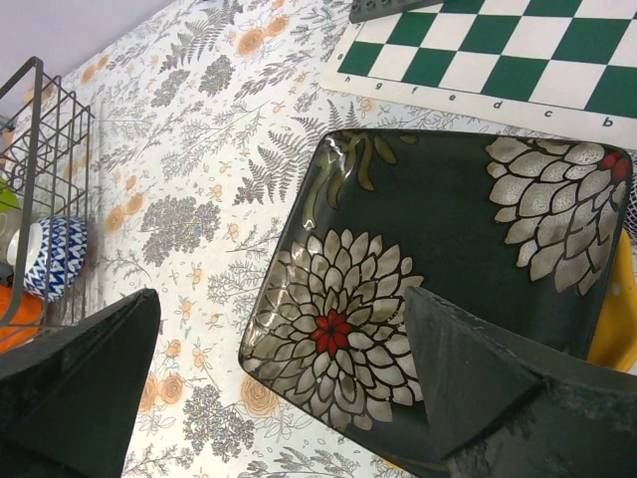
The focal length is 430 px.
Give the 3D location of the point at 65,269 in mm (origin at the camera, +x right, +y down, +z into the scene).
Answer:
(-300, 36, 483)

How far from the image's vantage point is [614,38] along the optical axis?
1.055 ft

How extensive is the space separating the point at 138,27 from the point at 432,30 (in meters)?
0.53

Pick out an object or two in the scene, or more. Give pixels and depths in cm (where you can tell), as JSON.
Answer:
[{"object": "yellow plate", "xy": [621, 320], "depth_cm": 21.6}, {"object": "black floral square plate", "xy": [443, 289]}, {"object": "green-white chequered board", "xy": [552, 59], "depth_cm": 33.8}]

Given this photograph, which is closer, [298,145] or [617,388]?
[617,388]

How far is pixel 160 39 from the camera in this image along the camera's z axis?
64.4 cm

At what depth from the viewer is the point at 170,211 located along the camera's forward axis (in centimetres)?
49.8

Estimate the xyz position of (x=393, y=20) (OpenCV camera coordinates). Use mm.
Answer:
(72, -213, 427)

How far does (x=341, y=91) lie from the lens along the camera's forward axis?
428 millimetres

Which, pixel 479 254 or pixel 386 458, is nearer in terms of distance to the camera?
pixel 386 458

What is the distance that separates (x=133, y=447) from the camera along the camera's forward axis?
1.341 feet

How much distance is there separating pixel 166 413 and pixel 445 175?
33.2 cm

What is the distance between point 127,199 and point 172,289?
0.561 feet

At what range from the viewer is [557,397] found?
68 millimetres

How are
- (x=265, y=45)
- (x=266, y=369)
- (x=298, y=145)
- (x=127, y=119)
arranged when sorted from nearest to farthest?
(x=266, y=369)
(x=298, y=145)
(x=265, y=45)
(x=127, y=119)

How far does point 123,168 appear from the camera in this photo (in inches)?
22.75

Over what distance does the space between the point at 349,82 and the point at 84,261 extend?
411mm

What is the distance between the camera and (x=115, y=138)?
615mm
